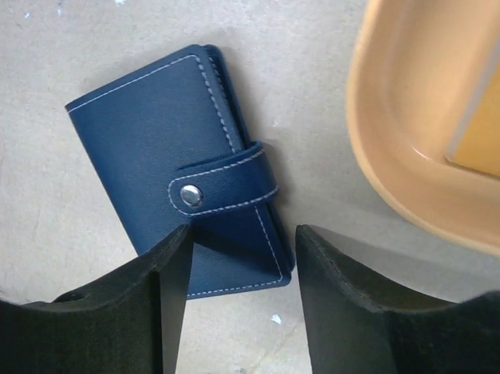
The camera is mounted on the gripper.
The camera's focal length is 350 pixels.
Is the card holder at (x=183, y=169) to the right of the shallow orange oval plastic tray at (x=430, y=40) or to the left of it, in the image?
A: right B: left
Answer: B
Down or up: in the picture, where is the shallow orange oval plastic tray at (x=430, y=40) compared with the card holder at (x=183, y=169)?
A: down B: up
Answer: B
